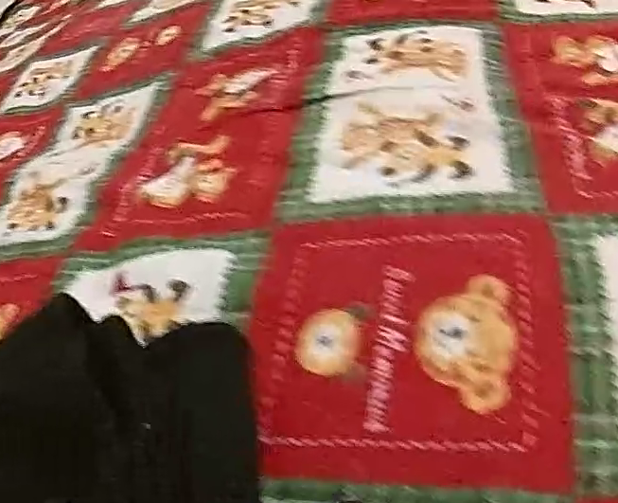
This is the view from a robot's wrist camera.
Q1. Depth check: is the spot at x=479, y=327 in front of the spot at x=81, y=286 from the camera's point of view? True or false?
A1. true

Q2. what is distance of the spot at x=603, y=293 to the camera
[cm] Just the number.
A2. 15.4

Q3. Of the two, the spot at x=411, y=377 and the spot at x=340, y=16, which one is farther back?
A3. spot at x=340, y=16

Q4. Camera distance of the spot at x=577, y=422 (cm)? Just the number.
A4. 13.0

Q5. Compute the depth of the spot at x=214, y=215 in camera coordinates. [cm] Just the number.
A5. 22.2

